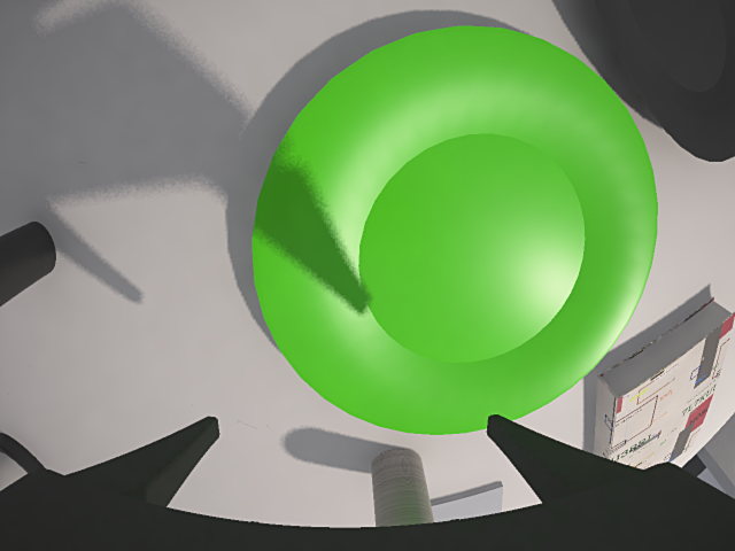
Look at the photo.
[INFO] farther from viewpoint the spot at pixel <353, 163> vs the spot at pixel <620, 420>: the spot at pixel <620, 420>
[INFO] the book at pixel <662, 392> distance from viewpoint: 6.9 in
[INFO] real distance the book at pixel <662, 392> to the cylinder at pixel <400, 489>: 7.6 in
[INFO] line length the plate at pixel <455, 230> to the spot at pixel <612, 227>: 3.3 in
